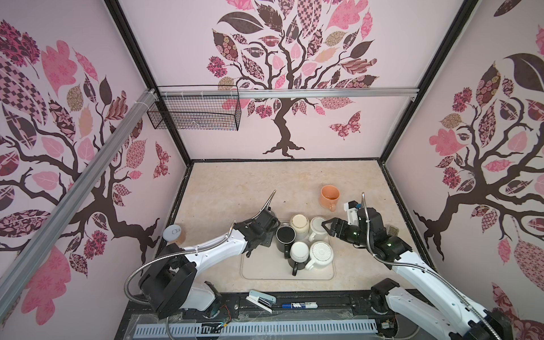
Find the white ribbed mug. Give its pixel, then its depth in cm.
(321, 252), 79.8 cm
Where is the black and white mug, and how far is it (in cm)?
(299, 252), 78.7 cm
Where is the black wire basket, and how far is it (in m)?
(181, 107), 0.973 m
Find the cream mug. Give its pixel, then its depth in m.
(301, 222), 0.875 m
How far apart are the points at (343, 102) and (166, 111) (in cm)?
85.9
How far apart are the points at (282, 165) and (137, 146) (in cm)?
71.3
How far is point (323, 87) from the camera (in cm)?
95.6
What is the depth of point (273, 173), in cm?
118.0
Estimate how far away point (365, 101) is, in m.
1.02
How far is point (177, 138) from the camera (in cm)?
110.4
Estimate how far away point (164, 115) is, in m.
0.97
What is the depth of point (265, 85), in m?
0.94
